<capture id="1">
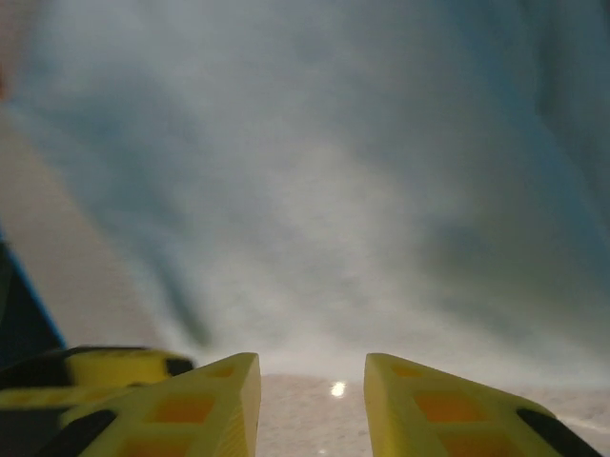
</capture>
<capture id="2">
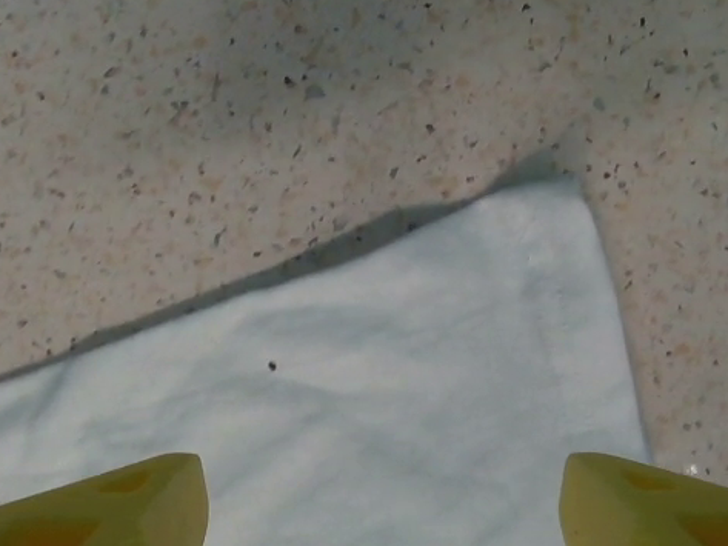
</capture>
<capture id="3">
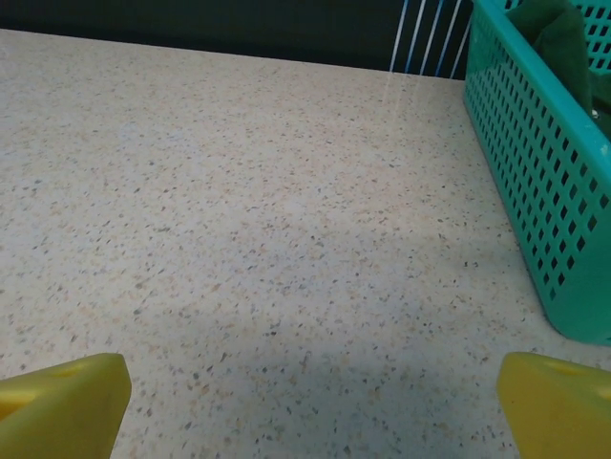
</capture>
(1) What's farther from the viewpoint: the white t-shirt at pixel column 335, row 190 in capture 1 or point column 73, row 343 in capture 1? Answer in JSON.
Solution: {"estimate": "point column 73, row 343 in capture 1"}
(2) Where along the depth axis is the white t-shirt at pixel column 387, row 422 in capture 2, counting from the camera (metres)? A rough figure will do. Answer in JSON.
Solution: {"estimate_m": 0.17}
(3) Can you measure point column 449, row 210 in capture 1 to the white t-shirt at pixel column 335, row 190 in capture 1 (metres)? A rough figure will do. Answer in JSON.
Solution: {"estimate_m": 0.05}
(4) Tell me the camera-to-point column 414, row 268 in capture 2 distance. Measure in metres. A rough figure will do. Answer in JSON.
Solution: {"estimate_m": 0.16}
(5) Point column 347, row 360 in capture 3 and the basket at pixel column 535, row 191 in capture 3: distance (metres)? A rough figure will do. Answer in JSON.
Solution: {"estimate_m": 0.15}
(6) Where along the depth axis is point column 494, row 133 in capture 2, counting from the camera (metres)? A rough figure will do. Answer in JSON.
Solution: {"estimate_m": 0.16}
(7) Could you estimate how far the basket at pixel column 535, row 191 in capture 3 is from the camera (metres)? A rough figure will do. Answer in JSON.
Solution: {"estimate_m": 0.22}
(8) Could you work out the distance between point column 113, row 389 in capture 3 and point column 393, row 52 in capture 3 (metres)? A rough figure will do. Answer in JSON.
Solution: {"estimate_m": 0.45}
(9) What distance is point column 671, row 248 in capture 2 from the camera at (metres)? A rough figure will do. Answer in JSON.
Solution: {"estimate_m": 0.16}
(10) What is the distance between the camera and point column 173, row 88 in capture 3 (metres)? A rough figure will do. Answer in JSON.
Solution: {"estimate_m": 0.37}
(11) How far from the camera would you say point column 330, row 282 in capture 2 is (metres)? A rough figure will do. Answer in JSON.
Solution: {"estimate_m": 0.16}
